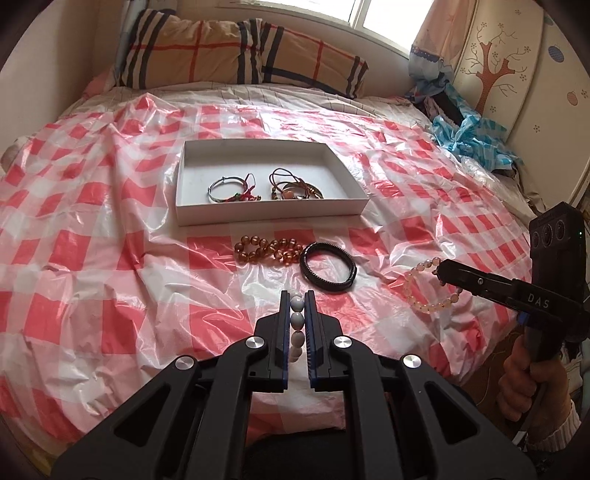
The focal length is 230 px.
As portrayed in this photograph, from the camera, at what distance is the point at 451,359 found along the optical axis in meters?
0.21

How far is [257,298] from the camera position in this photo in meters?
0.22

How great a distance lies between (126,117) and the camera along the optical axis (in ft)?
1.41

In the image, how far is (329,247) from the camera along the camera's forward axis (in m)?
0.30

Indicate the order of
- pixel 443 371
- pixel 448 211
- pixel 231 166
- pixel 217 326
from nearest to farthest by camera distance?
pixel 217 326 → pixel 443 371 → pixel 231 166 → pixel 448 211

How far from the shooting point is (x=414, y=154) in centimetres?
64.6

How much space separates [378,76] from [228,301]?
4.703 ft

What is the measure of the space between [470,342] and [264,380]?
0.33 metres

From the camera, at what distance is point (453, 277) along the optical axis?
0.15m

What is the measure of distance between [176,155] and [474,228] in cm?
67.2

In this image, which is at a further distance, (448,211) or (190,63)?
(190,63)

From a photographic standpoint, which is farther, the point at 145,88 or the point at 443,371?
the point at 145,88

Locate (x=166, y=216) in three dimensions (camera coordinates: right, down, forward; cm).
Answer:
(-16.7, -3.1, 26.6)

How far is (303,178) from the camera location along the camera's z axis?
15.91 inches

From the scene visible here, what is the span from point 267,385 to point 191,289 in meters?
0.16

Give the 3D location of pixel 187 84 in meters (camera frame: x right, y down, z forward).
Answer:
(-0.425, -0.630, 0.686)

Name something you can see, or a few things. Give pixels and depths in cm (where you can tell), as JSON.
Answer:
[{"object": "amber bead bracelet", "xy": [266, 251]}, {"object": "white bead bracelet", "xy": [297, 321]}, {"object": "decorated wardrobe", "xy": [516, 67]}, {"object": "white box", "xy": [269, 212], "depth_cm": 30.7}, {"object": "silver bangle", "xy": [223, 190]}, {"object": "black ribbed bracelet", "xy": [328, 268]}]

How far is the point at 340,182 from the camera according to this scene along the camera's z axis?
1.372 feet
